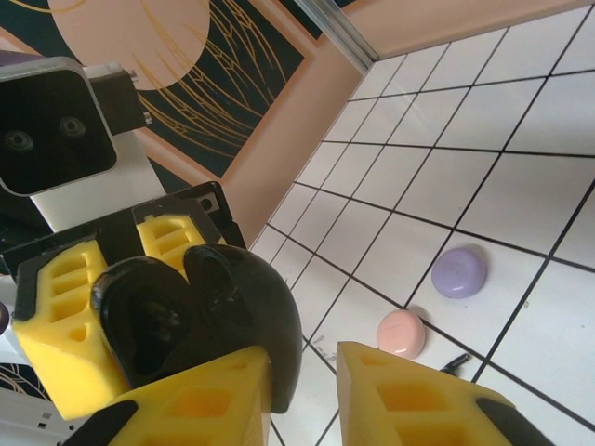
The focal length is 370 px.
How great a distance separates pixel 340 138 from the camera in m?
0.69

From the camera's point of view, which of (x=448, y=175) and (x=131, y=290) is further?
(x=448, y=175)

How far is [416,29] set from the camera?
2.146ft

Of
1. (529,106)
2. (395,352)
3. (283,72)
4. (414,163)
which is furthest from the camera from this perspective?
(283,72)

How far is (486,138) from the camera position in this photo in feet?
1.38

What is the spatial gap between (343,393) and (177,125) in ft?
2.28

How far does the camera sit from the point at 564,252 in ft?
0.97

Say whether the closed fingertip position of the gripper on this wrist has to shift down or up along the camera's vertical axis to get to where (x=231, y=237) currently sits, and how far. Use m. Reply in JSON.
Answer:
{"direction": "up", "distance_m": 0.029}

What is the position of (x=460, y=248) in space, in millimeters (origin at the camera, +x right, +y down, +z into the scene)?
(157, 21, 351)

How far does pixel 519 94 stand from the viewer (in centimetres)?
41.7

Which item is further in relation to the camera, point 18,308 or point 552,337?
point 552,337

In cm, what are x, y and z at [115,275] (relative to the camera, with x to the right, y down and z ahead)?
(-4.1, 1.1, 8.2)

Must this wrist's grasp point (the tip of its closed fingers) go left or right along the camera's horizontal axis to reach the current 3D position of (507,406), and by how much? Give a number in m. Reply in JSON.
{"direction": "right", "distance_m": 0.033}

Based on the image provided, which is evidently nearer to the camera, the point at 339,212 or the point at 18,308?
the point at 18,308

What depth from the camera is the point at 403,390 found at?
0.07 metres

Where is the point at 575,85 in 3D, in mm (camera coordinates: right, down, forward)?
(281, -142, 367)

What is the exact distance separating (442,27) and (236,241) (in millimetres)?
618

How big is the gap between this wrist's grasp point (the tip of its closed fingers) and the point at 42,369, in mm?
72

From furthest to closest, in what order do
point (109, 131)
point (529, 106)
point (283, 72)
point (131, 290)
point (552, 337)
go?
point (283, 72)
point (529, 106)
point (552, 337)
point (109, 131)
point (131, 290)

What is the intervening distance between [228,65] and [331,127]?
23.5cm

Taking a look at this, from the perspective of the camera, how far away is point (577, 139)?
1.100 ft

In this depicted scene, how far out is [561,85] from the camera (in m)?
0.38

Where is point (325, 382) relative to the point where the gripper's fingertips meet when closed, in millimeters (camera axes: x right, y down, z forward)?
(30, 140, 318)

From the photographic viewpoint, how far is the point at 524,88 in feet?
1.36

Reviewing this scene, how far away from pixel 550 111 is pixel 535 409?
290 millimetres

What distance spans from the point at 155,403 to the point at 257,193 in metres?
0.73

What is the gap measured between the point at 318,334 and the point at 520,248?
249mm
